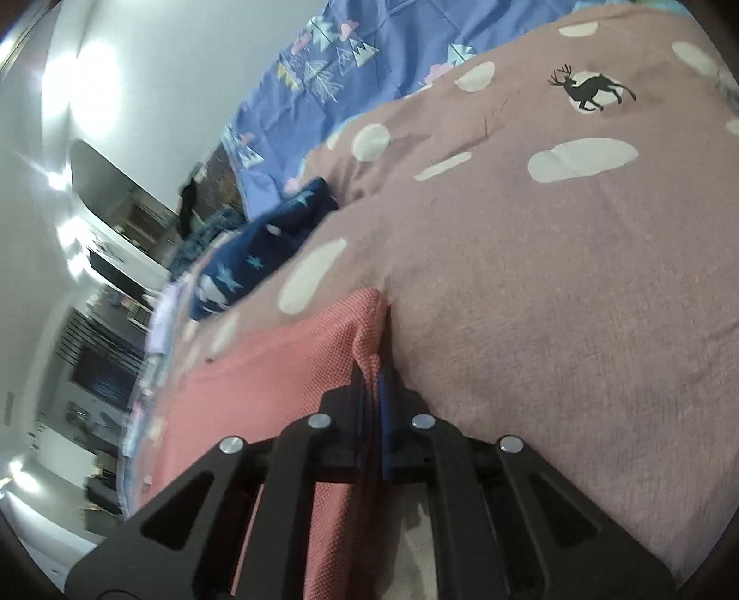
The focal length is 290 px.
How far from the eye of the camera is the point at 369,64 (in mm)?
607

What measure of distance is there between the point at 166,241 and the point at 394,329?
4135mm

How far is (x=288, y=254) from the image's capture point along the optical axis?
0.37m

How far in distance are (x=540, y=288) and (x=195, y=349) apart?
55.4 centimetres

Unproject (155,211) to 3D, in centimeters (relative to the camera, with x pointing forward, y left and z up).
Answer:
(305.7, 304.7, 114.2)

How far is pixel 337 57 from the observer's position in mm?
625

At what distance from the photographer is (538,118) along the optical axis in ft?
0.69

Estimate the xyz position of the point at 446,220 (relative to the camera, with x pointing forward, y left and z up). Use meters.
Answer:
(0.139, -0.039, 0.036)

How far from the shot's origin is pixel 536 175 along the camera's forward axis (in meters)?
0.12

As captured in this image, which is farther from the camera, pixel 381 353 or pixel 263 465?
pixel 381 353

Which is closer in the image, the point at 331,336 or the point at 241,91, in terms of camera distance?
the point at 331,336

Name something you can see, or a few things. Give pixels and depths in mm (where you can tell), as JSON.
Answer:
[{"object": "bedcover", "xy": [554, 299], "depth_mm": 73}, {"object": "navy cloth", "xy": [258, 258], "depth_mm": 370}, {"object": "black deer", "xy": [591, 87]}]

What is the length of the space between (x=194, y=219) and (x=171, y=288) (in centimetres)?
50.2

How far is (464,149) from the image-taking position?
285mm

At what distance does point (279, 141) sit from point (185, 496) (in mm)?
1052

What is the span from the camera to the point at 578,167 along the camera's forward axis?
10.2 cm

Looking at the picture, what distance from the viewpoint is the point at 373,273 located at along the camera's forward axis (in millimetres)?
147

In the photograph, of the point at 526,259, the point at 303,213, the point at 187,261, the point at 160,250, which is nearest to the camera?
the point at 526,259
